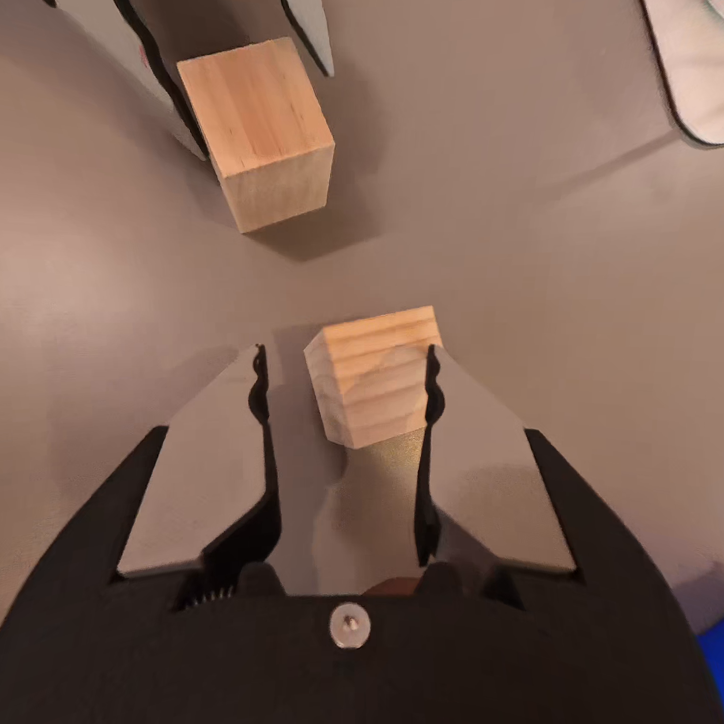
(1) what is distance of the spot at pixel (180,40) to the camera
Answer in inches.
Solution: 8.0 inches.
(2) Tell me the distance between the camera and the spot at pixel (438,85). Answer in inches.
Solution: 9.1 inches.
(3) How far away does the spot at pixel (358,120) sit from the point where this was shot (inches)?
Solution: 8.6 inches.
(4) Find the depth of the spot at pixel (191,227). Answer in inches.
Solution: 7.6 inches.
